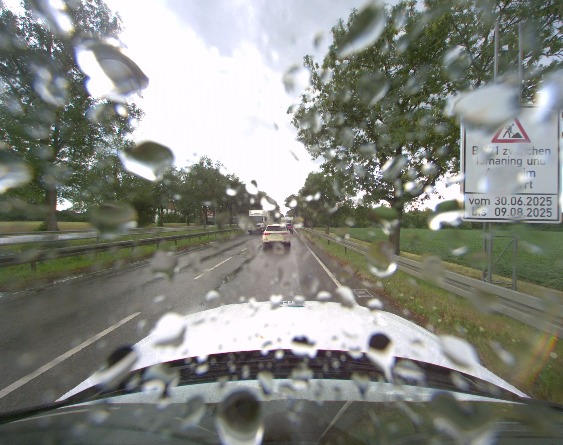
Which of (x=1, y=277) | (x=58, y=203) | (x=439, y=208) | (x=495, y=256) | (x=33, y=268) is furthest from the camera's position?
(x=58, y=203)

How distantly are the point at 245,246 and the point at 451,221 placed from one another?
11323 mm

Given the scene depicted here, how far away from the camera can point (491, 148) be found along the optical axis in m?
4.56

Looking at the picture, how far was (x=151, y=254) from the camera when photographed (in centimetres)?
1022

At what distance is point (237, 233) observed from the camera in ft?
95.9

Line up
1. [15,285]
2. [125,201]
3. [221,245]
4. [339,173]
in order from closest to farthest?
[15,285] < [339,173] < [221,245] < [125,201]

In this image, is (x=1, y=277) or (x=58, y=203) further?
(x=58, y=203)

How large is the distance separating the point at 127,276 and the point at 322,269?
5797 millimetres

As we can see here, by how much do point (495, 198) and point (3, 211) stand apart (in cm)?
11896

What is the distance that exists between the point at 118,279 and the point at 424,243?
99.4 ft

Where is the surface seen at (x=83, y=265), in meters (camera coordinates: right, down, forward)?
(-6.95, 1.49, 7.26)

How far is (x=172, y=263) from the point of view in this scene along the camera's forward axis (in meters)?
8.28

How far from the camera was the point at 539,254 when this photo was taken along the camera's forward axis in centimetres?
1799

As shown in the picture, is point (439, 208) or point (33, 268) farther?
point (33, 268)

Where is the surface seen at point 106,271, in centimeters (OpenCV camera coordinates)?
(-579, 162, 681)

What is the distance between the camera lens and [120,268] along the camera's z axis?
7.42 meters

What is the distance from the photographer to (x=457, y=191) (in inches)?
182

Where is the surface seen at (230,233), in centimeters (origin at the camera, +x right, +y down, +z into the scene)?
(-676, 148, 2603)

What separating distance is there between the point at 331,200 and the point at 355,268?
67.5 ft

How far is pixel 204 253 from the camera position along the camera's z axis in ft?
35.9

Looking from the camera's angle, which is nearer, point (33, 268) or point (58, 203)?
point (33, 268)

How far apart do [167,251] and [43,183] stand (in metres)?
21.1

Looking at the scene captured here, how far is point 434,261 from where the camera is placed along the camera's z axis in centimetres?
1371
